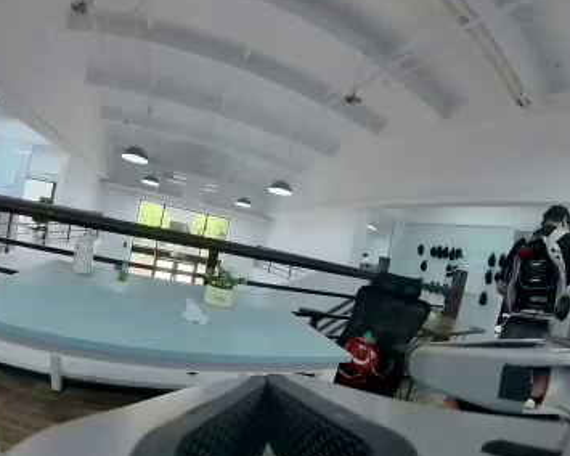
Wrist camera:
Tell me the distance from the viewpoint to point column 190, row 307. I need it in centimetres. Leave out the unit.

72.1

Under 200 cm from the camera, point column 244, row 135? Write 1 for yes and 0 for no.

0

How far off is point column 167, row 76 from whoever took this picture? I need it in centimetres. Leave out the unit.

362.5

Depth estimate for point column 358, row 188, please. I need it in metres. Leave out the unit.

4.955

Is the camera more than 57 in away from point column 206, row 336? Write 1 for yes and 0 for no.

0

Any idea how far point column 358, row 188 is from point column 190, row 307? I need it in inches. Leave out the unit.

186.3

